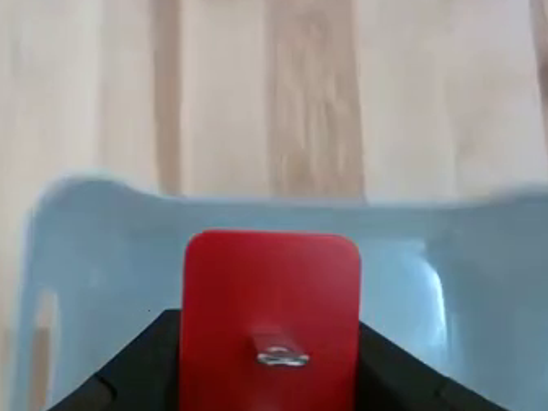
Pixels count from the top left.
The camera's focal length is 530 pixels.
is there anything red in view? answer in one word yes
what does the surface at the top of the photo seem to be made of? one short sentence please it looks like it's made of wood.
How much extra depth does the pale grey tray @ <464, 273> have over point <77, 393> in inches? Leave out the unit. 7.4
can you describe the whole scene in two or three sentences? a pale blue-grey container with rounded corners sits on a light striped wooden surface. in front of it, at the bottom of the view, is a flat red piece with rounded corners and a small shiny metal bit on it, with dark parts angling out on both sides. the picture is a bit blurry.
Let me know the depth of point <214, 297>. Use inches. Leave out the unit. 3.1
